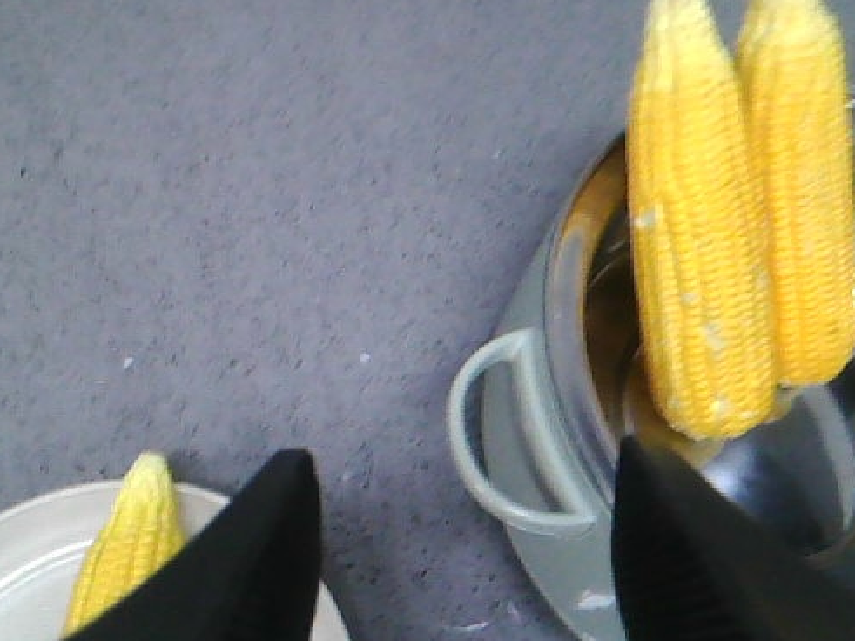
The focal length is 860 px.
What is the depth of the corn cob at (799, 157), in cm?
34.0
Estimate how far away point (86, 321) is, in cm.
41.3
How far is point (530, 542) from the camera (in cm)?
34.2
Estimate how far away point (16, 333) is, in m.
0.41
